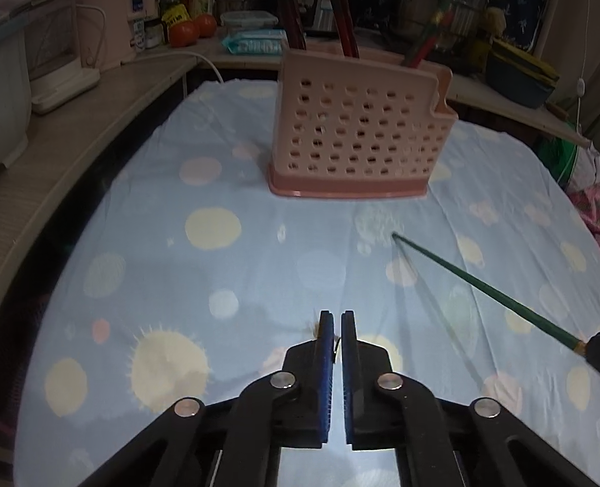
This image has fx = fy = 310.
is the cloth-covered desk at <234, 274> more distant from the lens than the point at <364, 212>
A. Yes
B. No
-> B.
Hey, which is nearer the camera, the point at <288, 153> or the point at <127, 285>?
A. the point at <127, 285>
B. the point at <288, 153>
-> A.
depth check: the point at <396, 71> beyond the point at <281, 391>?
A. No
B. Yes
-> B.
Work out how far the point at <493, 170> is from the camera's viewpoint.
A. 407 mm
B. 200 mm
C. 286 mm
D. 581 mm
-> A.
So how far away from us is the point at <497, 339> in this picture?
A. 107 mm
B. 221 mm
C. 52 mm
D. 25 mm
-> B.
